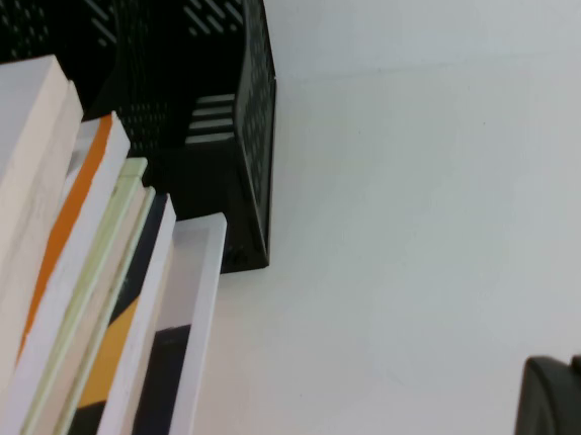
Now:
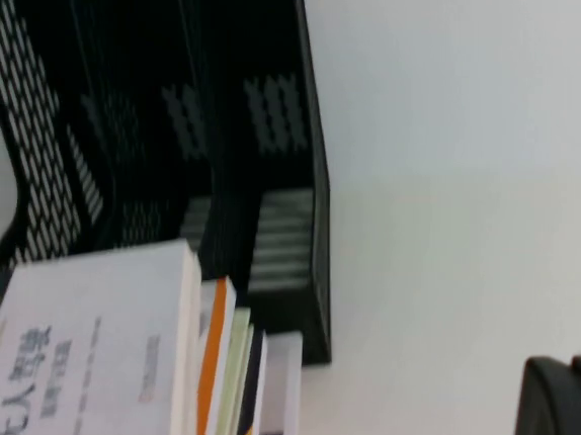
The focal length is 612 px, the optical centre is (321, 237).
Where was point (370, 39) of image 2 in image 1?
out of view
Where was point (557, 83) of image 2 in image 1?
out of view
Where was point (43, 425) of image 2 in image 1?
out of view
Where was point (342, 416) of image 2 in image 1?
[278, 320]
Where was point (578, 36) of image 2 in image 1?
out of view
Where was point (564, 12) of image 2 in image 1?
out of view
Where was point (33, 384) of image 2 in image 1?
out of view
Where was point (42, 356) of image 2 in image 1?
out of view
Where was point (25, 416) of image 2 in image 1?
out of view
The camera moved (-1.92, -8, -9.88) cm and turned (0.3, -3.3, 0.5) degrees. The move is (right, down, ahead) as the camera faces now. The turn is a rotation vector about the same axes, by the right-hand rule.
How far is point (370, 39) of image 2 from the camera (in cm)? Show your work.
Same point in image 1: out of view, so can't triangulate
Estimated depth ≈ 60.5 cm
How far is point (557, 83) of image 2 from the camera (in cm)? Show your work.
Same point in image 1: out of view, so can't triangulate
Estimated depth ≈ 62.3 cm
